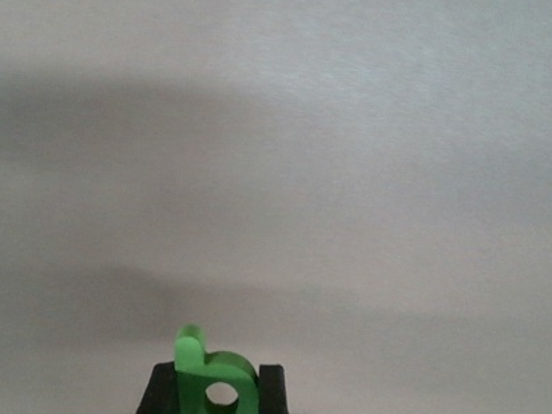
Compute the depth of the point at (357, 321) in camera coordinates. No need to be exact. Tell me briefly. Close to 9 in.
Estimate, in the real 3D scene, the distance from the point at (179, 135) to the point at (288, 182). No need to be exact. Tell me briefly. Just about 2 in.
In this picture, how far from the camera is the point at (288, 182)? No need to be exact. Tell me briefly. Looks like 8 in.
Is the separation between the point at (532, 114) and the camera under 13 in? Yes.
